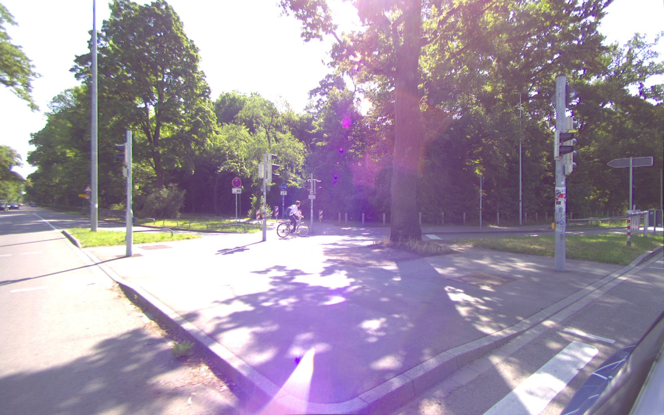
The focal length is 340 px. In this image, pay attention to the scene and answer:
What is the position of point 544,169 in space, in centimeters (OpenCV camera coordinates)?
(1986, -301, 3148)

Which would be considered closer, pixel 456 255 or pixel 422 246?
pixel 456 255

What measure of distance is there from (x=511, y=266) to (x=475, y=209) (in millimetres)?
18816

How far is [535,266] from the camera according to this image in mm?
7768

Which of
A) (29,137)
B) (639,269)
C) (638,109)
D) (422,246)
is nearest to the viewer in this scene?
(639,269)

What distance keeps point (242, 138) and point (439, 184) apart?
1805cm

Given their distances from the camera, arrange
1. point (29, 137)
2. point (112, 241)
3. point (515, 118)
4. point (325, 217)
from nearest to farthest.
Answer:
point (112, 241) < point (515, 118) < point (325, 217) < point (29, 137)

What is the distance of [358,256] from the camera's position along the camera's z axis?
30.3 ft

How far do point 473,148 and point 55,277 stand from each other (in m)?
23.5

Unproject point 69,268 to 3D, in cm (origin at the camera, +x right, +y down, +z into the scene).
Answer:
(-599, 146, 797)

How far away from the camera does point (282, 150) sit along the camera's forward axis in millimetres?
30721

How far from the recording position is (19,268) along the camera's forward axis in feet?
26.0

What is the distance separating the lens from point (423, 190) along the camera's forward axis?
87.8 feet

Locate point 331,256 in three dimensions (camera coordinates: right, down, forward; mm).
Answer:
(95, 1368, 9204)

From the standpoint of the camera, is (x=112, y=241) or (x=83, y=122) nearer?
(x=112, y=241)

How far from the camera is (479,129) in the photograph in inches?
824

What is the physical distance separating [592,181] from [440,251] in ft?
128

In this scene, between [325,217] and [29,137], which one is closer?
[325,217]

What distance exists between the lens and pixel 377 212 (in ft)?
98.0

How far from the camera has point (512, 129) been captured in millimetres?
21435

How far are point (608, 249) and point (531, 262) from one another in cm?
362

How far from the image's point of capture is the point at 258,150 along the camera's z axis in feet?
95.0

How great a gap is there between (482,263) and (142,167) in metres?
39.5
